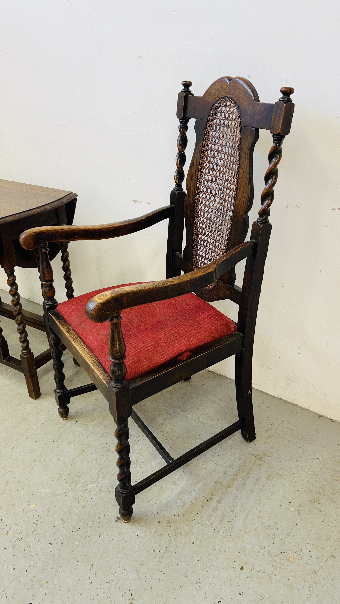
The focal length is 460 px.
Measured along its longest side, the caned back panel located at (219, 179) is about 0.62 m.
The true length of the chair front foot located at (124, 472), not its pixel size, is 0.27 m.
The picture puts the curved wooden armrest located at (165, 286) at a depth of 1.07 m.
